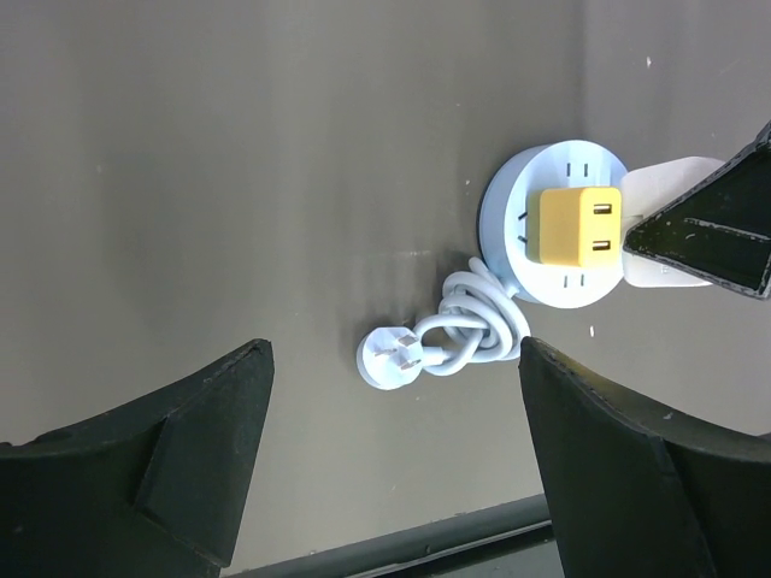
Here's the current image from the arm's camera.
Suppose the yellow adapter is slid to the left in the camera's view while the gripper stays still. Relative to the gripper, is the yellow adapter moving toward it or away from it?
toward it
If the image were cropped to keep only x >= width / 2, would the yellow adapter be cut out?
no
